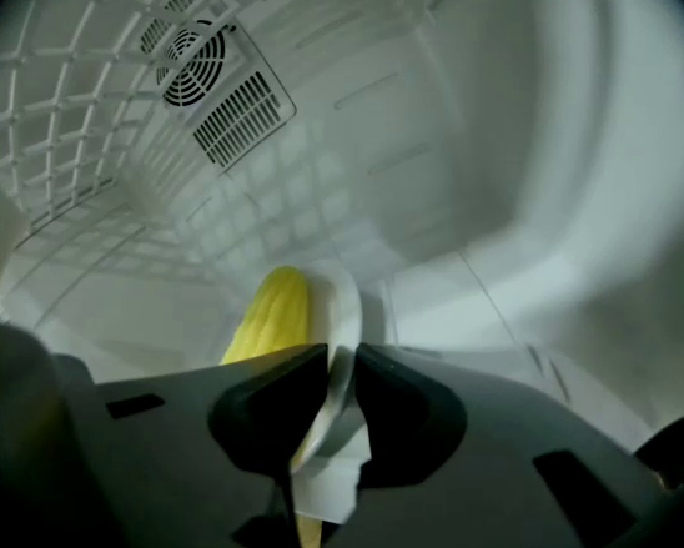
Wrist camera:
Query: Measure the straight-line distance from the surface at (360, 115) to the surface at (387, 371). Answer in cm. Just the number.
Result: 16.9
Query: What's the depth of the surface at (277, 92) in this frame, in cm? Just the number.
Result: 10.7
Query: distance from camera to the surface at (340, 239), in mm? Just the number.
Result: 191
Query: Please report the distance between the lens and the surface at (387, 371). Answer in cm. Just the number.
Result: 7.7
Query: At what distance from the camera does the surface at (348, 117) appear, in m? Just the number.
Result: 0.119
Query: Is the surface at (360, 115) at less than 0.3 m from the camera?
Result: yes
